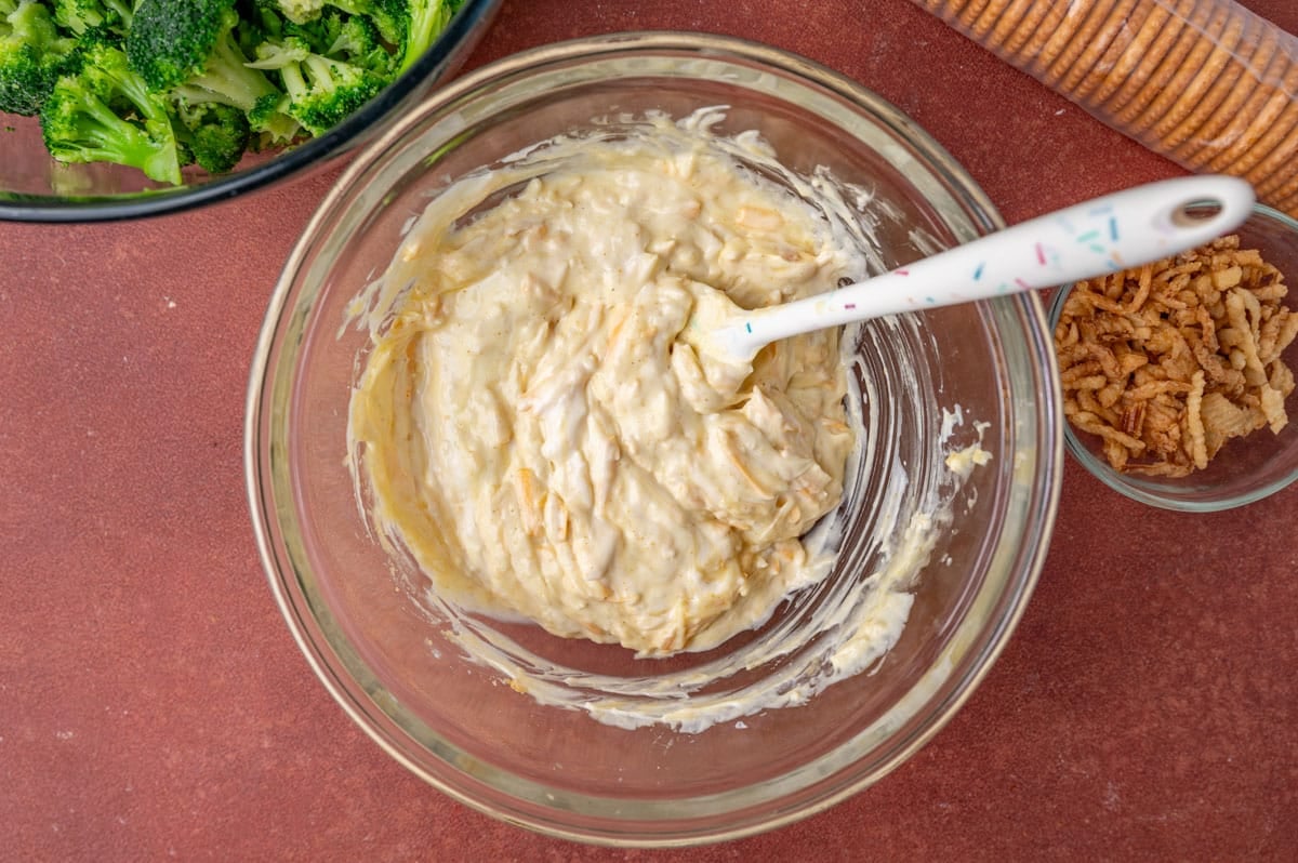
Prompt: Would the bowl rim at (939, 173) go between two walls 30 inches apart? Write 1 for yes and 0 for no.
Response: 1

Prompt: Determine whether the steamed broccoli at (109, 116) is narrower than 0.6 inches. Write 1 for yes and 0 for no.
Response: 0

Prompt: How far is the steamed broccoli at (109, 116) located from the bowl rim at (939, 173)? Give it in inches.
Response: 11 inches

